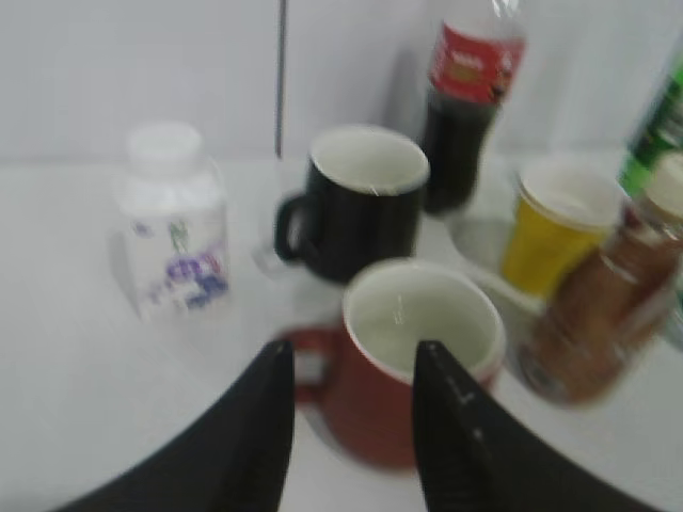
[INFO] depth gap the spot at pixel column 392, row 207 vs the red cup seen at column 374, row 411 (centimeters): 9.4
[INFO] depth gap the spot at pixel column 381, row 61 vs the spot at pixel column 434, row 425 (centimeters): 37.1
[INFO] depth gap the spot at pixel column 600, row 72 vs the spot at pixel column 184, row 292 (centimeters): 21.6
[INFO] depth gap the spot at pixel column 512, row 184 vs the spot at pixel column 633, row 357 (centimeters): 23.8
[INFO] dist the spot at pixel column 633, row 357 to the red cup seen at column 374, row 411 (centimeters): 14.1
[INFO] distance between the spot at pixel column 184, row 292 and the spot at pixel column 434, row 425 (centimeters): 24.7
